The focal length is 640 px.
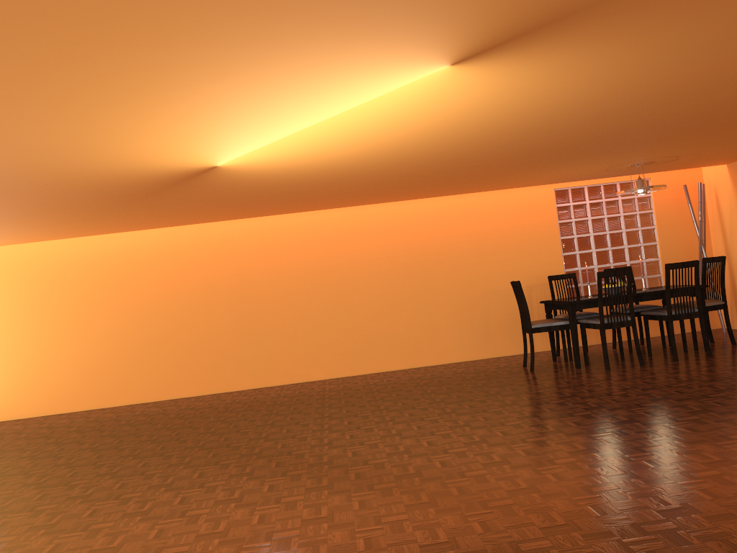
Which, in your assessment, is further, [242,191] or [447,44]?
[242,191]

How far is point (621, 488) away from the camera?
8.19ft

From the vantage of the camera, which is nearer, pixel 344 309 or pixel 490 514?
pixel 490 514

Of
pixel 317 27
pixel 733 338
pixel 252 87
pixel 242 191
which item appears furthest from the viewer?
pixel 733 338

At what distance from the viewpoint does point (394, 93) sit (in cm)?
276

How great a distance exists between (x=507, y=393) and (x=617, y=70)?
2.60 metres

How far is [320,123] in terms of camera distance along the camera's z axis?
10.1ft

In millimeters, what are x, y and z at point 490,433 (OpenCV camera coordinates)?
(686, 884, 3590)

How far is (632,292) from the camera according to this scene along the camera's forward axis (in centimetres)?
562

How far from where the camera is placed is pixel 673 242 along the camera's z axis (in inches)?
273

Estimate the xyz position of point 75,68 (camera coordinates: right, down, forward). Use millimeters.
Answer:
(-949, -672, 2066)

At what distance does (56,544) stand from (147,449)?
1653mm

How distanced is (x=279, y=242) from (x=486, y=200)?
88.5 inches

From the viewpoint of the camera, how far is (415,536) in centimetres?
226

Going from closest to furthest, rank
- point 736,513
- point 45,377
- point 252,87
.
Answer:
point 736,513, point 252,87, point 45,377

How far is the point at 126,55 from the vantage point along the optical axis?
2012mm

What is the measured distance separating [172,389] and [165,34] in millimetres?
5240

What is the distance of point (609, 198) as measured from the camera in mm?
6921

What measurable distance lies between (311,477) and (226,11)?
222 centimetres

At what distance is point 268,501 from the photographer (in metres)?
2.86

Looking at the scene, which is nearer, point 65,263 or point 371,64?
point 371,64

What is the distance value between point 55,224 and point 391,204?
3215mm

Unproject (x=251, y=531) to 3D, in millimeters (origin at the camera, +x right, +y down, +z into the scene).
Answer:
(-461, 1004, 2518)
